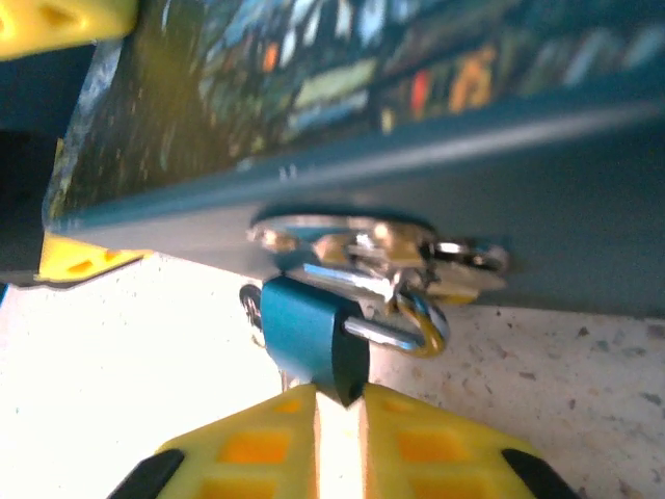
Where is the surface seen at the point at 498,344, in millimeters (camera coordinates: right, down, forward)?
(37, 20, 91)

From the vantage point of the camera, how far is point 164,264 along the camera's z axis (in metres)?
0.21

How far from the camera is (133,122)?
65 millimetres

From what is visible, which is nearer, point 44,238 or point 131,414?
point 44,238

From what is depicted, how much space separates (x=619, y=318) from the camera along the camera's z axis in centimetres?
7.7

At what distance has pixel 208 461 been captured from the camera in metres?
0.06

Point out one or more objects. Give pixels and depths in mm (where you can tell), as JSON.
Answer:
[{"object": "key", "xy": [247, 305]}, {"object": "teal-bodied padlock", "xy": [308, 329], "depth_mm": 83}]

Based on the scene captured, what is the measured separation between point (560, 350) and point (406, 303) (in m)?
0.04

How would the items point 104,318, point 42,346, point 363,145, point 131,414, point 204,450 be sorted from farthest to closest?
1. point 42,346
2. point 104,318
3. point 131,414
4. point 204,450
5. point 363,145

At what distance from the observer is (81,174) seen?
3.07 inches

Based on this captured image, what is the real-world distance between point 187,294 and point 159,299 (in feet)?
0.09

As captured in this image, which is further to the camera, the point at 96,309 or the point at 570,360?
the point at 96,309

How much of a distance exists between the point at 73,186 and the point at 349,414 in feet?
0.28

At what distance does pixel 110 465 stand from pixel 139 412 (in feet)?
0.10

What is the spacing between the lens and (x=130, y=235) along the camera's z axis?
2.61 inches

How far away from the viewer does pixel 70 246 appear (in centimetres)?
15.2

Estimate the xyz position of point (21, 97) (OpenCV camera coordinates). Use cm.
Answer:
(-39.0, -19.5, 50.2)

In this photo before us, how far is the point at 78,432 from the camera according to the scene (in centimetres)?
22.7
